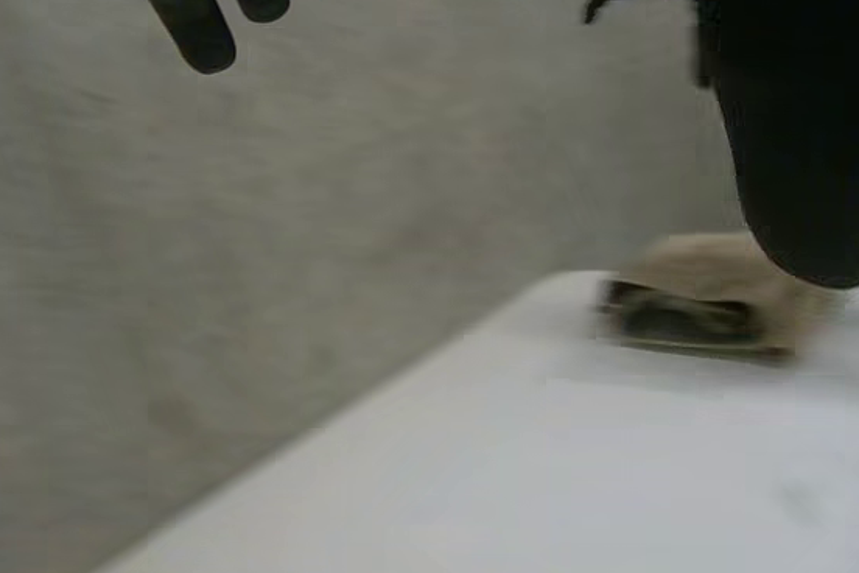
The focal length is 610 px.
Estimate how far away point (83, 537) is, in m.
0.567
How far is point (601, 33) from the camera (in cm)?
122.9
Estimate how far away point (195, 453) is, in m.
0.641
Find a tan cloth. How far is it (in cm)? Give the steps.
Location: (707, 293)
Opposite edges: (611, 285), (833, 301)
Apparent size = sqrt((833 - 611)^2 + (301 - 285)^2) = 223 px
Real size: about 20.7 cm
Depth = focal length * real size / apparent size = 610 * 20.7 / 223 = 56.6 cm
